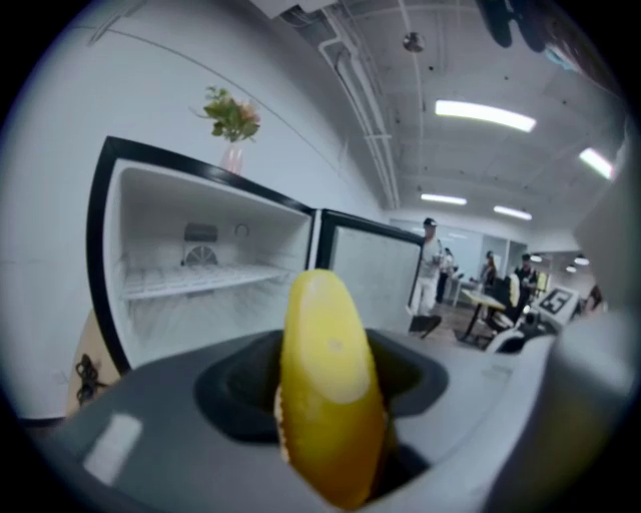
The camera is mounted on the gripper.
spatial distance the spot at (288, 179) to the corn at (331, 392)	1408 millimetres.
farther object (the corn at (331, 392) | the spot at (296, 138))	The spot at (296, 138).
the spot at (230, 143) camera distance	295 millimetres.
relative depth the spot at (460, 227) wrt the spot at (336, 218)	3202 millimetres.
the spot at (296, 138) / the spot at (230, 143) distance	1221 millimetres.
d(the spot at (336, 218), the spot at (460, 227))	5270 millimetres.
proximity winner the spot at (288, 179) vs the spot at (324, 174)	The spot at (288, 179).
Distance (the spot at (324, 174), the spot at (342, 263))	1650 millimetres.
